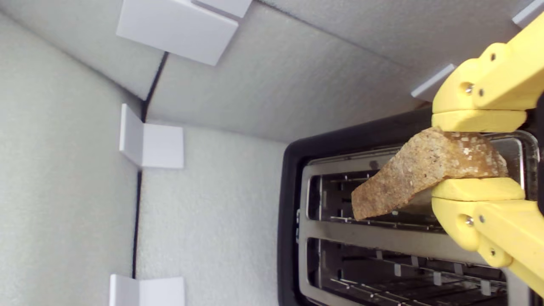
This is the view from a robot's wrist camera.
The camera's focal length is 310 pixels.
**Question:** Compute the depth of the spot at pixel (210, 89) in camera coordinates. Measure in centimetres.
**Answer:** 45.6 cm

